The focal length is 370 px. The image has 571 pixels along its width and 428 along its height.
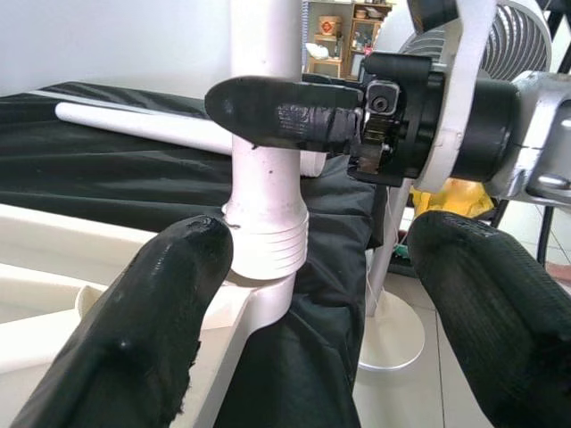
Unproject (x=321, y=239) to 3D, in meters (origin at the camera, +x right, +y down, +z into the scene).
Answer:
(0.030, 0.025, 0.340)

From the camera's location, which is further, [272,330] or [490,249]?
[272,330]

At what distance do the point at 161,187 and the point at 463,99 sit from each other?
0.32 m

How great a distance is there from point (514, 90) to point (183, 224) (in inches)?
5.92

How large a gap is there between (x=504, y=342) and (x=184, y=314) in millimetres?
59

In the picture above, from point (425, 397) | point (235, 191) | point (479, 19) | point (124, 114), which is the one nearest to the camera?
point (479, 19)

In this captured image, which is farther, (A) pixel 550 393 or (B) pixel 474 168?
(B) pixel 474 168

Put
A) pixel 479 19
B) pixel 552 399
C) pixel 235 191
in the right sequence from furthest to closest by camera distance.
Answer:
pixel 235 191
pixel 479 19
pixel 552 399

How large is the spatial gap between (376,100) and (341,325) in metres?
0.17

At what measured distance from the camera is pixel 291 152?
7.30 inches

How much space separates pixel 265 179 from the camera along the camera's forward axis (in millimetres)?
190

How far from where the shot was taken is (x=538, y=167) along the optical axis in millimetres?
146

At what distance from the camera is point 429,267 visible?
0.290ft

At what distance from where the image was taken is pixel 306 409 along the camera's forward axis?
19.6 centimetres

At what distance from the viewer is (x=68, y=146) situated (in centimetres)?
48.4

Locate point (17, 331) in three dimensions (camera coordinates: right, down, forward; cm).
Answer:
(-14.2, 6.2, 18.7)

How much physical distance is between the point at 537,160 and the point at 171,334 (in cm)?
15.1

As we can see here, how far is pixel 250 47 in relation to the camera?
0.525ft

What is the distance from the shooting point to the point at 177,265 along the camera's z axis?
71 millimetres

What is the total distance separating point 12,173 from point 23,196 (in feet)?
0.26

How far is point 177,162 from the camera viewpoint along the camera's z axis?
44.5 cm

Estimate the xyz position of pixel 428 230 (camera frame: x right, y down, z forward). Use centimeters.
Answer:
(3.4, 0.4, 8.9)

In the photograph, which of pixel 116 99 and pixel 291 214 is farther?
pixel 116 99
